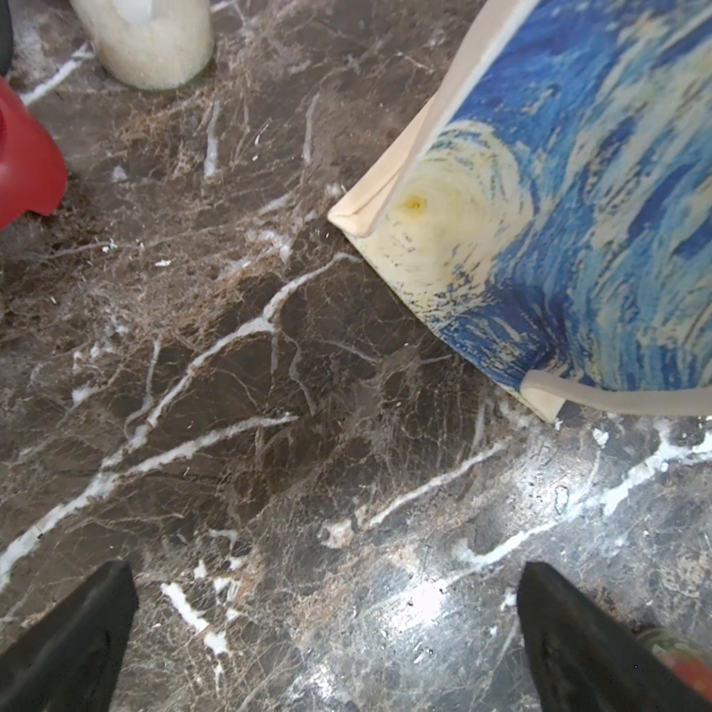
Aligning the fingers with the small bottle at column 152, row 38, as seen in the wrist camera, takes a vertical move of 13cm up.
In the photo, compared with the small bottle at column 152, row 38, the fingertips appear lower.
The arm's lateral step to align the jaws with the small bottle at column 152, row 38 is 8cm to the left.
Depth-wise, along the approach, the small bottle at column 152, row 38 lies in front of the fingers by 17cm.
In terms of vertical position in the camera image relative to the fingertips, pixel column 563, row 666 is further down.
